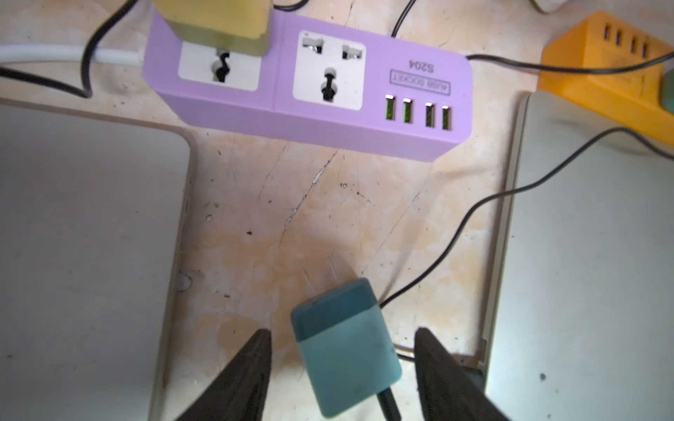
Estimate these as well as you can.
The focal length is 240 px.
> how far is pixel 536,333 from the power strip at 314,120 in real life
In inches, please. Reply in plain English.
6.7 inches or so.
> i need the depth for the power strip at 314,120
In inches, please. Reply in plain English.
It's 4.4 inches away.
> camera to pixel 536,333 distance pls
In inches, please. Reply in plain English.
Maybe 5.5 inches.
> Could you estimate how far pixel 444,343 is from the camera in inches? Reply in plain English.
About 5.6 inches.
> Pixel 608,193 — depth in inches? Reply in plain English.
6.2 inches or so.
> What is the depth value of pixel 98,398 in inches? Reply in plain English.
It's about 4.0 inches away.
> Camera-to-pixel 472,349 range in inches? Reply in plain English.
About 5.7 inches from the camera.
